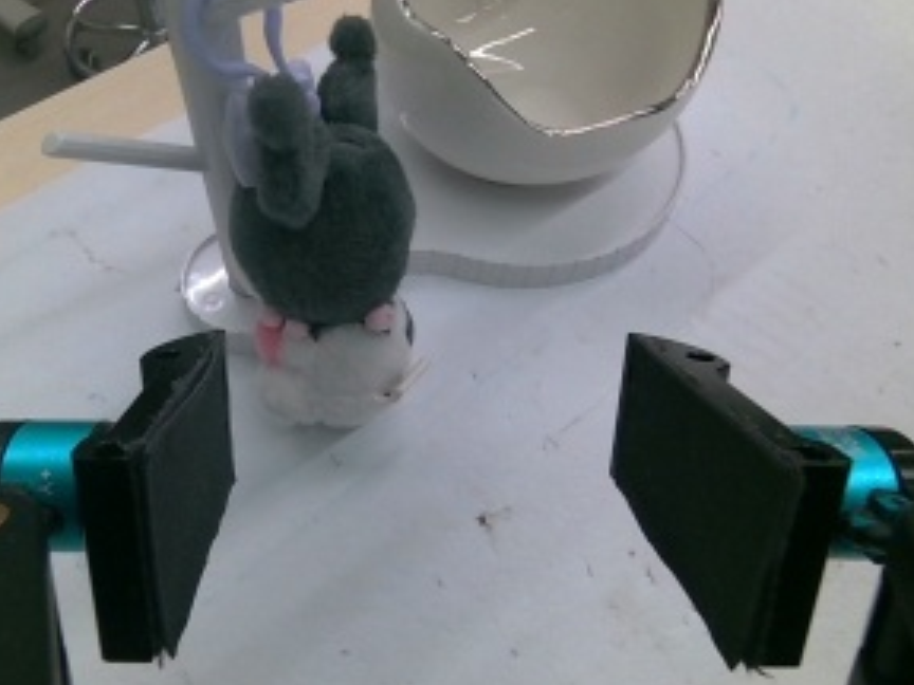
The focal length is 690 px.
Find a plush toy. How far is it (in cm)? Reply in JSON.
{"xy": [322, 210], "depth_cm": 19.1}
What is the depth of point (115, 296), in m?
0.29
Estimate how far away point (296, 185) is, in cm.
17.6
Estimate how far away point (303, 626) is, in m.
0.22
